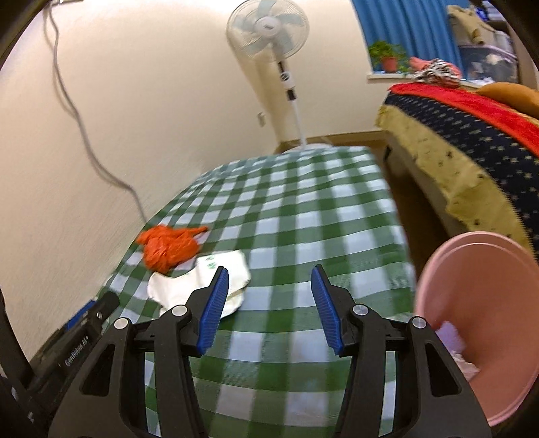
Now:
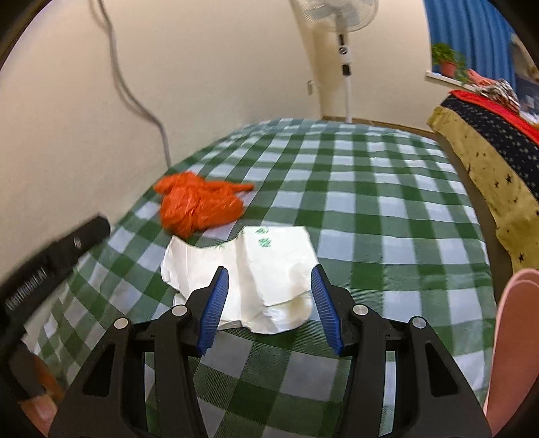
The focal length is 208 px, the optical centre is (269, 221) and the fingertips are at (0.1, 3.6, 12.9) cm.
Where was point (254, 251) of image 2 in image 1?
[205, 272]
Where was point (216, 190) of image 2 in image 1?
[179, 236]
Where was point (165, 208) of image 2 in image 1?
[146, 254]
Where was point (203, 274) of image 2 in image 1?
[178, 294]
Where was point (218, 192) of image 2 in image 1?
[181, 237]
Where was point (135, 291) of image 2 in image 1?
[135, 315]
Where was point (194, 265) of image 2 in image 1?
[171, 289]
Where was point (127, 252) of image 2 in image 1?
[125, 290]
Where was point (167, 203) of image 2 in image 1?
[147, 250]
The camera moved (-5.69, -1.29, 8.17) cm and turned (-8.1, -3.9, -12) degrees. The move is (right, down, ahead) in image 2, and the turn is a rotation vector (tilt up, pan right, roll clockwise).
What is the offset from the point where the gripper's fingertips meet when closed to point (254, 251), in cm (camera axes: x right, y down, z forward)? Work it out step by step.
Same point in image 1: (205, 272)
Lens distortion: too large to triangulate
Estimated depth ≈ 17.1 cm
Right of the camera = (x − centre x) × depth ÷ focal length = (254 − 269) × 17.1 ÷ 208 = -1.2 cm
Down from the camera = (y − centre y) × depth ÷ focal length = (251 − 221) × 17.1 ÷ 208 = 2.5 cm
From the fingertips = (right, down, depth) − fingertips = (-1.2, 2.5, 17.1) − (0.1, 3.6, 12.9) = (-1.3, -1.1, 4.2) cm
Between the fingers? no
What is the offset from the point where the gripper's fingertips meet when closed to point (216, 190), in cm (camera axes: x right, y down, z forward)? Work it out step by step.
Same point in image 1: (179, 236)
Lens distortion: too large to triangulate
Estimated depth ≈ 23.3 cm
Right of the camera ≈ -6.1 cm
Down from the camera ≈ -3.5 cm
From the fingertips = (right, down, depth) − fingertips = (-6.1, -3.5, 23.3) − (0.1, 3.6, 12.9) = (-6.2, -7.1, 10.4) cm
Between the fingers? no
